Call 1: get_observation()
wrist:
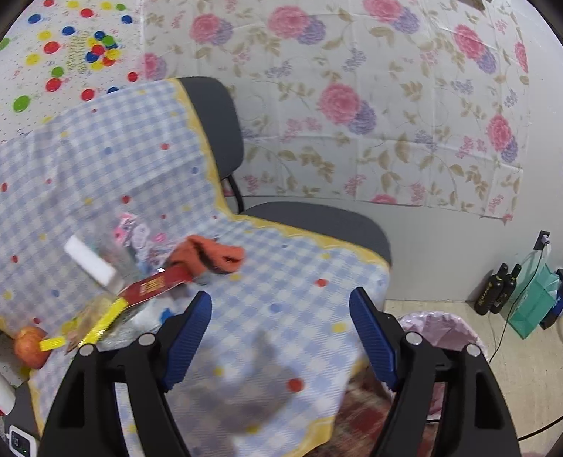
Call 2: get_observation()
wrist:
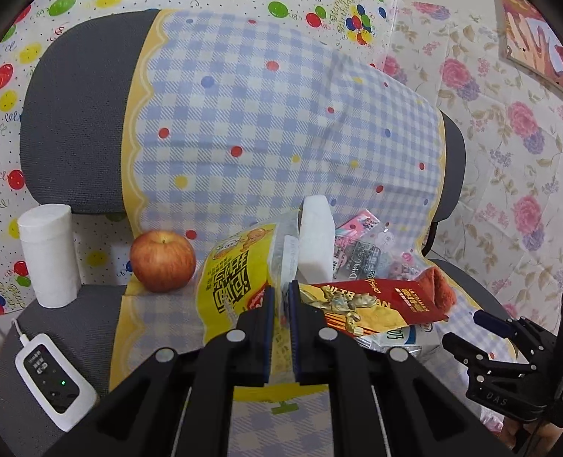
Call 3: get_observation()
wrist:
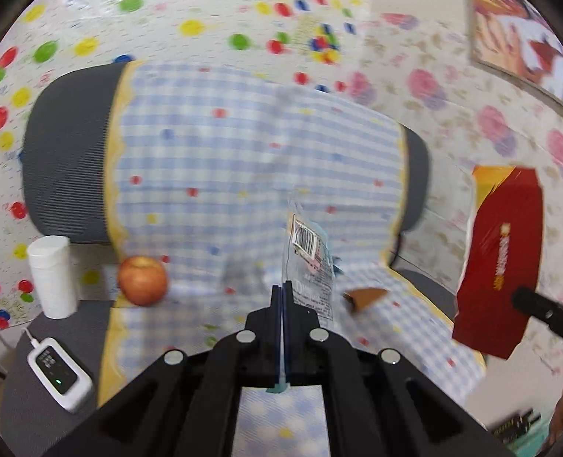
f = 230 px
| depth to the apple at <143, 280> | 27 cm. |
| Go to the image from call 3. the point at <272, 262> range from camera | 41 cm. |
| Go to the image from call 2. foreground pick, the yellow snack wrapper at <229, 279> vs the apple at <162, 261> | The yellow snack wrapper. |
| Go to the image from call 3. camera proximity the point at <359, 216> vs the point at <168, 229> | The point at <168, 229>. |
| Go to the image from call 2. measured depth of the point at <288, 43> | 22 cm. |
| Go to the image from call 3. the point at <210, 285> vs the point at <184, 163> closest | The point at <184, 163>. |
